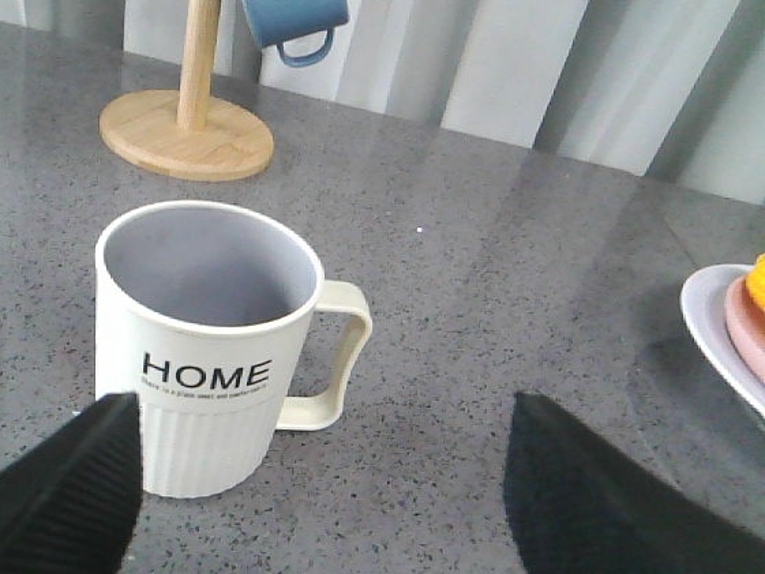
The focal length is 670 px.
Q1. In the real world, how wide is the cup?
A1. 103 millimeters.

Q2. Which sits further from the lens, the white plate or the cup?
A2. The white plate.

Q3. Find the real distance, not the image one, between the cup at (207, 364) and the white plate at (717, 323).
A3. 340 millimeters.

